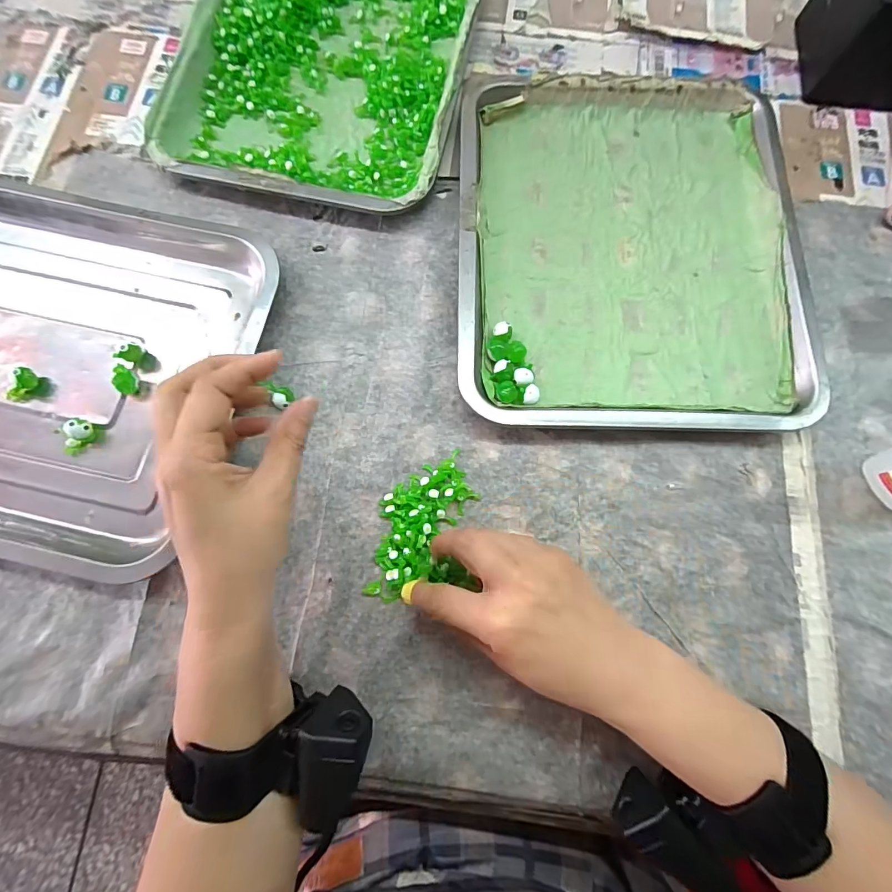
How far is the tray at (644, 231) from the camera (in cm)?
33.2
